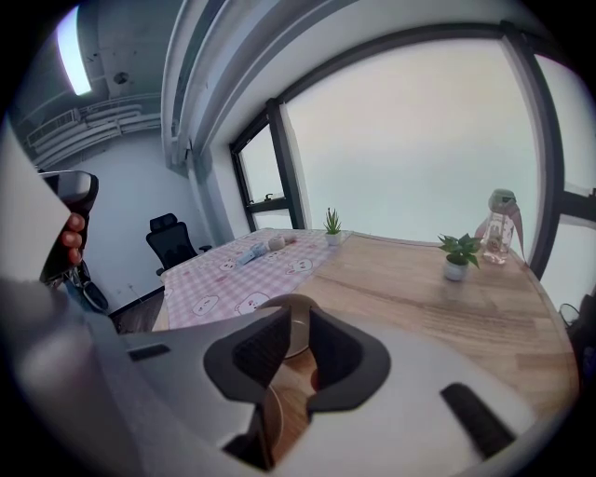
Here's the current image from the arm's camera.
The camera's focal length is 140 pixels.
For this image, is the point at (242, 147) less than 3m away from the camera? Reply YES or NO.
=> YES
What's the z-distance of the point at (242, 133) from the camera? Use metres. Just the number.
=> 1.31
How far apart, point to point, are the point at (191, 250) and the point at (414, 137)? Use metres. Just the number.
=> 2.28
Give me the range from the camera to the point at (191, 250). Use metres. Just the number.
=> 1.48
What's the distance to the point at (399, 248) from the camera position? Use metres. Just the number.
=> 0.40
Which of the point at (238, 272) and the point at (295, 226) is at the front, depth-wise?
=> point at (238, 272)
